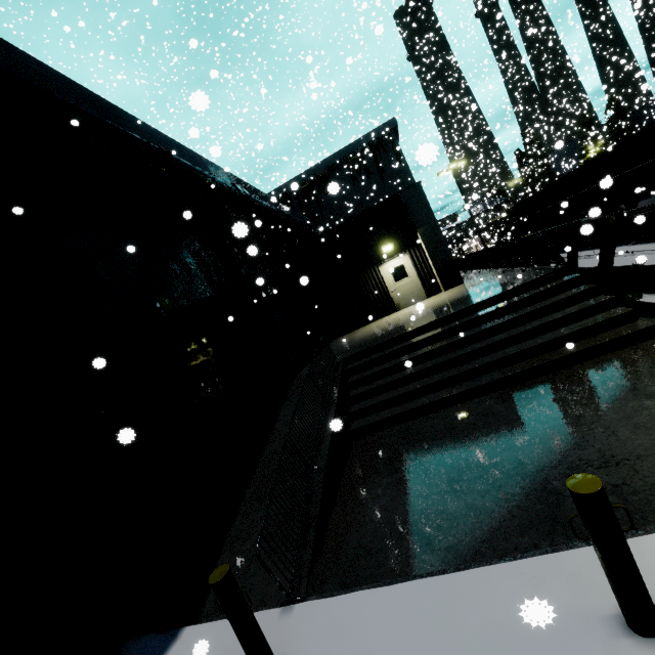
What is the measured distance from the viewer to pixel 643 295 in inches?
341

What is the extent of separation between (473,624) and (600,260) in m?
8.72

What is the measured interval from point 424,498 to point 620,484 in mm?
2299

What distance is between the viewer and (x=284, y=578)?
14.5 ft

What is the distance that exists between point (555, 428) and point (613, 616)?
2876mm

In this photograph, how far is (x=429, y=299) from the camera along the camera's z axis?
15.1 meters

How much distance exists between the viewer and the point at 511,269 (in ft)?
40.6

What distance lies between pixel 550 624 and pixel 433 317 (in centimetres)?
789

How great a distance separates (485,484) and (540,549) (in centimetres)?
120

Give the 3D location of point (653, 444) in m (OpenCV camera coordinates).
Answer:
(3.89, 1.40, 3.91)

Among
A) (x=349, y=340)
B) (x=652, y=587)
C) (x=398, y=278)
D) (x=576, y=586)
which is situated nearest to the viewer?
(x=652, y=587)

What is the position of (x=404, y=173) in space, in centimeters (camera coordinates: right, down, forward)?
(697, -1389, 2953)

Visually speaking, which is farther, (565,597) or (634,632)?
(565,597)

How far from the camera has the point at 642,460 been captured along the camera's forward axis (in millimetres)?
3779

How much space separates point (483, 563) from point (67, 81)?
12113 millimetres

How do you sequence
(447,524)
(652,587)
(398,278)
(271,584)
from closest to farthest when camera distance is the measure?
(652,587) < (447,524) < (271,584) < (398,278)

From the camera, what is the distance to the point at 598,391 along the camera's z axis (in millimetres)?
5383

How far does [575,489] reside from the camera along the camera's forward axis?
7.51 feet

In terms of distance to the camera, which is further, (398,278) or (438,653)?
(398,278)

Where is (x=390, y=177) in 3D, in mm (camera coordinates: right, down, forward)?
(5826, -13877, 30312)

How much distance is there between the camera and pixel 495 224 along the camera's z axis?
52344mm

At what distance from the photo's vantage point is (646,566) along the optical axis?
2699mm

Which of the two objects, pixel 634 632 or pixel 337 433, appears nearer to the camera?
pixel 634 632
